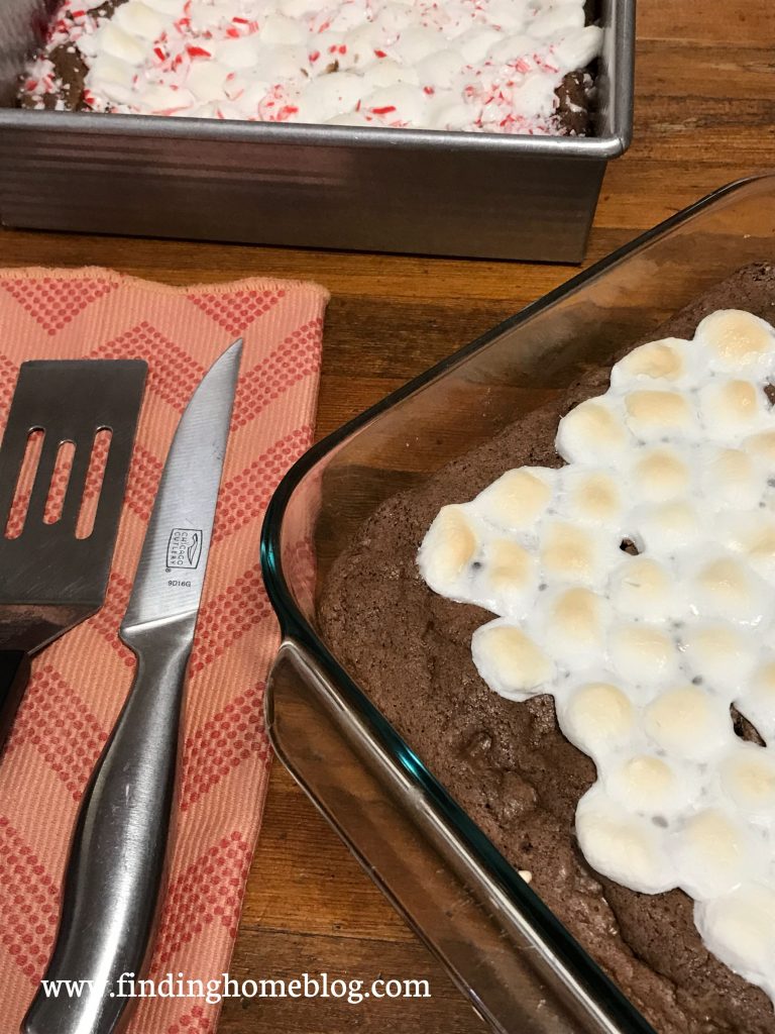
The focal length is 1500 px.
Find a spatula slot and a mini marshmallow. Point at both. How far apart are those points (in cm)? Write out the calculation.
Spatula slot: pixel (93, 482), depth: about 51.4 cm
Mini marshmallow: pixel (622, 845), depth: about 41.4 cm
Offset in the image plane: about 19.5 cm
Depth offset = 51.4 - 41.4 = 10.0 cm
Total distance = sqrt(offset in the image plane^2 + depth offset^2) = sqrt(19.5^2 + 10.0^2) = 21.9 cm
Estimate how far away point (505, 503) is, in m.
0.47
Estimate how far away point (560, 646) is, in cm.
44.3
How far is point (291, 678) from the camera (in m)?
0.44
